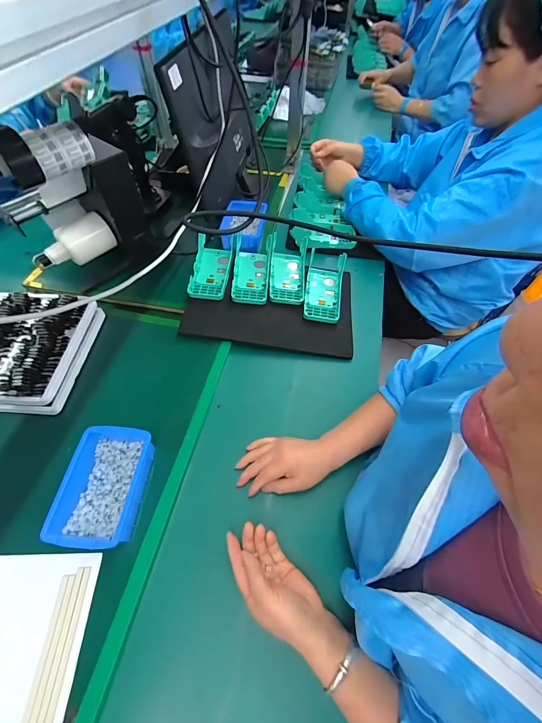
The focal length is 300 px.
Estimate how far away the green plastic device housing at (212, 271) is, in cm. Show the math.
Edges: (204, 234), (191, 298)
True span ≈ 14.3 cm
Apparent span = √((204 - 191)² + (298 - 234)²) = 65 px
Depth = focal length · true span / apparent span = 300 · 14.3 / 65 = 66.0 cm
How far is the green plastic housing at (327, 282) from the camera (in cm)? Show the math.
Edges: (344, 252), (335, 323)
True span ≈ 15.9 cm
Apparent span = √((344 - 335)² + (323 - 252)²) = 72 px
Depth = focal length · true span / apparent span = 300 · 15.9 / 72 = 66.2 cm
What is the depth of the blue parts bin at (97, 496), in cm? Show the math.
Edges: (121, 427), (80, 549)
True span ≈ 17.9 cm
Apparent span = √((121 - 80)² + (549 - 427)²) = 129 px
Depth = focal length · true span / apparent span = 300 · 17.9 / 129 = 41.6 cm
